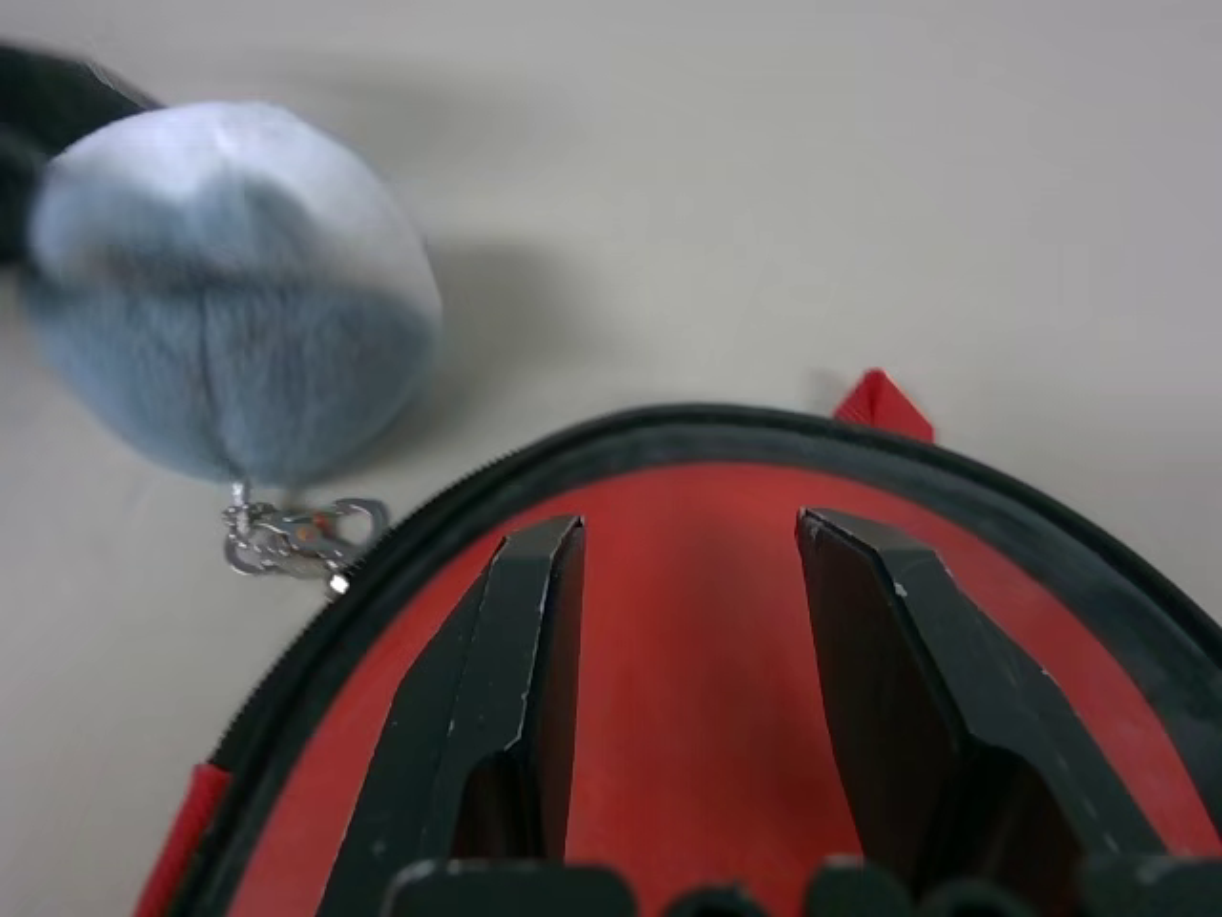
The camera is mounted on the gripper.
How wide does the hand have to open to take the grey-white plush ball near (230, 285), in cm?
6.8 cm
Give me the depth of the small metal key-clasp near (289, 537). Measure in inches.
6.4 in
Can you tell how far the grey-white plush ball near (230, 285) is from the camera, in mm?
127 mm
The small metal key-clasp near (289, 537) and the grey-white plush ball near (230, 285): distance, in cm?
5.9 cm
